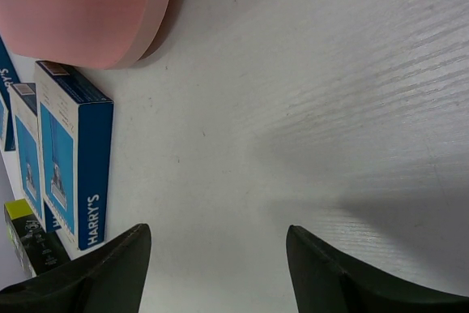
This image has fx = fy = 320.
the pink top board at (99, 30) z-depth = 22.9 cm
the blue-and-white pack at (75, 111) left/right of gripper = left
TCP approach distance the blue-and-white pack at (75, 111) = 15.2 cm
